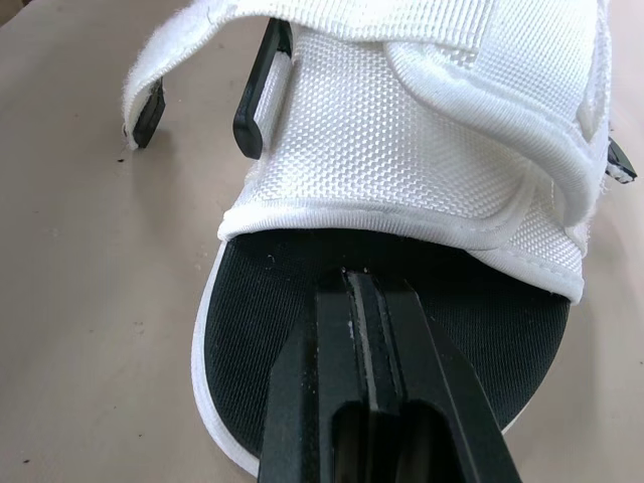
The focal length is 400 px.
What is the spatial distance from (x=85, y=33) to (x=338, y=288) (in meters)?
0.163

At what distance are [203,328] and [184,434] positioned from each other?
2.5 cm

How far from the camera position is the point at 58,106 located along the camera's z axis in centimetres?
13.7

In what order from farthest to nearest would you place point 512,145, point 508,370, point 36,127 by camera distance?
point 36,127
point 508,370
point 512,145

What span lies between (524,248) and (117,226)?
0.112 m

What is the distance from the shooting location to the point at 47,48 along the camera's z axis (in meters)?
0.151

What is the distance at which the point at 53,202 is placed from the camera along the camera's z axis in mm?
119

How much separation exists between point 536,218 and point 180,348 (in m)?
0.094

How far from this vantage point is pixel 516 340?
0.331 ft

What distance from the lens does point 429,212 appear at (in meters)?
0.079

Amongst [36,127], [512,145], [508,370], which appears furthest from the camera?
[36,127]

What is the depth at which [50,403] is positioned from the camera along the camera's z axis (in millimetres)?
93

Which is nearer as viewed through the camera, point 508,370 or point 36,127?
point 508,370

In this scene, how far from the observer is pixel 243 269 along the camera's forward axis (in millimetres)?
106

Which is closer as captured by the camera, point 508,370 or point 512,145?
point 512,145

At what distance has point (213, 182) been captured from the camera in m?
0.131

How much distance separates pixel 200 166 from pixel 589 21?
0.114 meters

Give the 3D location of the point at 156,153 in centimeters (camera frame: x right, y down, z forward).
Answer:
(-5.7, -3.1, 13.4)

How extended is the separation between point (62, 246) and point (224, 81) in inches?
3.41

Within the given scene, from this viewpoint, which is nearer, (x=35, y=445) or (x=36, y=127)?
(x=35, y=445)

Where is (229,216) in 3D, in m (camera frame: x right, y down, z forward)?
(-0.024, -0.007, 0.103)

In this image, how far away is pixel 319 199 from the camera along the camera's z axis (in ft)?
0.268

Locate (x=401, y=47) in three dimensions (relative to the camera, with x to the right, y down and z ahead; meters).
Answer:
(0.016, -0.040, 0.078)
